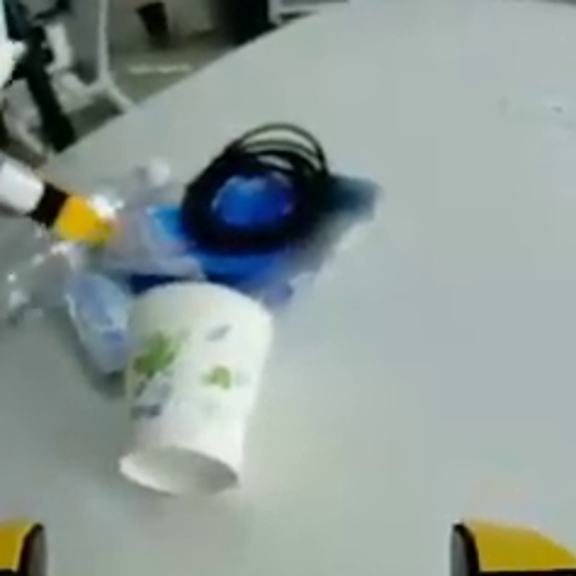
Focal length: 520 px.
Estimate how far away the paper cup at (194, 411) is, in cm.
24.4
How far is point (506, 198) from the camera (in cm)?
33.4
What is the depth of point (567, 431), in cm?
19.9
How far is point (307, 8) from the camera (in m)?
2.355
